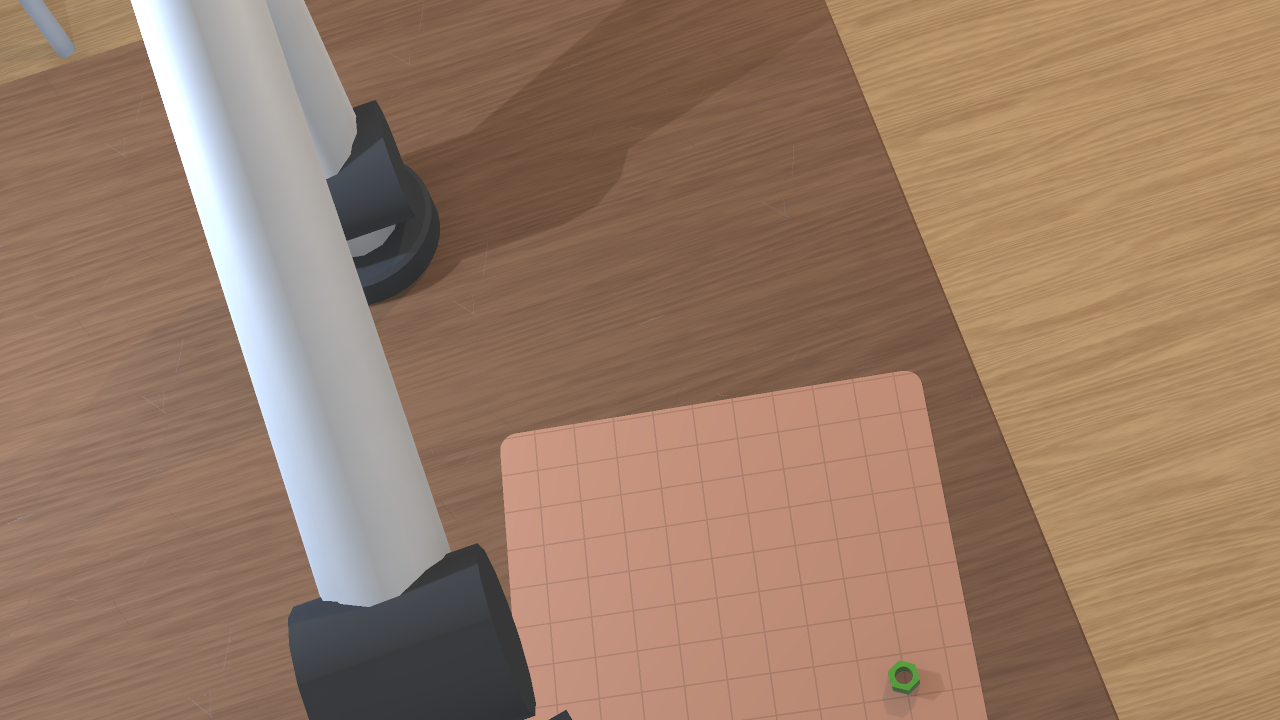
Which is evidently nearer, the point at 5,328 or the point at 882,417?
the point at 882,417

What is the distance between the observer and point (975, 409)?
4.397 ft

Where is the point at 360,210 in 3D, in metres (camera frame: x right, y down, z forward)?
(-0.211, -0.113, 1.379)

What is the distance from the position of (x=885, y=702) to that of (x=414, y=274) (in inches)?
19.83

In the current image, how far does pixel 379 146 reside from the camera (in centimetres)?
136.6

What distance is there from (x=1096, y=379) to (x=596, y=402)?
997 mm

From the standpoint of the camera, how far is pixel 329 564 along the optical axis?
95.8 cm

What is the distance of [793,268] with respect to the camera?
141.8 cm

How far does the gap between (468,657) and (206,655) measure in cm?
48.5

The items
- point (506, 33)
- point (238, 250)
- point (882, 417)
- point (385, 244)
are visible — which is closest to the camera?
point (238, 250)

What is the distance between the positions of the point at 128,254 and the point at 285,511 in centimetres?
28.9

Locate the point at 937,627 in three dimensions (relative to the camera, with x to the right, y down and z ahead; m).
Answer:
(0.206, 0.185, 1.270)

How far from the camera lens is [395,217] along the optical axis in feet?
4.59

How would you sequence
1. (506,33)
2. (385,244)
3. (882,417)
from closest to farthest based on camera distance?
(882,417) < (385,244) < (506,33)

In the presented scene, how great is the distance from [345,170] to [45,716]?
0.46m

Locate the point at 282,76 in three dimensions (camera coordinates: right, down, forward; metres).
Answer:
(-0.202, -0.160, 1.036)

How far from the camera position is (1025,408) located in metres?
2.20

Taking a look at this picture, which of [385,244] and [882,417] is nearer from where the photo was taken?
[882,417]

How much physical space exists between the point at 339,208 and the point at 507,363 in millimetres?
175

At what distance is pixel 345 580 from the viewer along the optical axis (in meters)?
0.95

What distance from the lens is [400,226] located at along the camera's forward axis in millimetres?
1451

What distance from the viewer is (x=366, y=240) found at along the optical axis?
1431 mm
